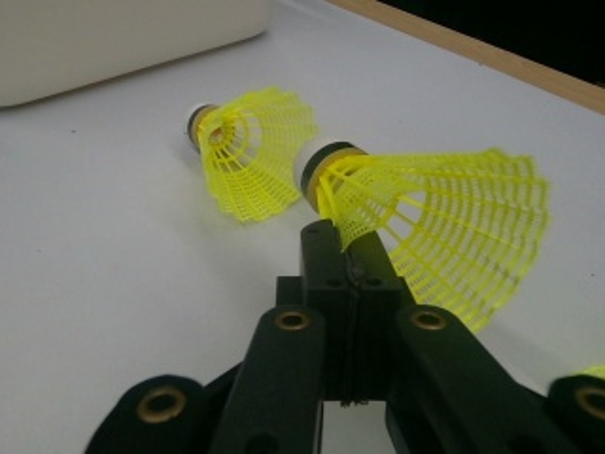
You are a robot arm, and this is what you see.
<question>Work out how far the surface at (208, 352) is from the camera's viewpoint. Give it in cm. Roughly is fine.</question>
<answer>16 cm</answer>
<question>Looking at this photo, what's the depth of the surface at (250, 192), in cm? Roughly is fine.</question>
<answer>22 cm</answer>
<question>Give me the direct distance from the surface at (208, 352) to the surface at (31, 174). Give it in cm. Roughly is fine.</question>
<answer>15 cm</answer>
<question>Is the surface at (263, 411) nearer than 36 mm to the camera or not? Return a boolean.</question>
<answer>False</answer>
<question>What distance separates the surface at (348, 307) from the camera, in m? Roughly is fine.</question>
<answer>0.08 m</answer>
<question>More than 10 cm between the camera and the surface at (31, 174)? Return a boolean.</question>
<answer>True</answer>
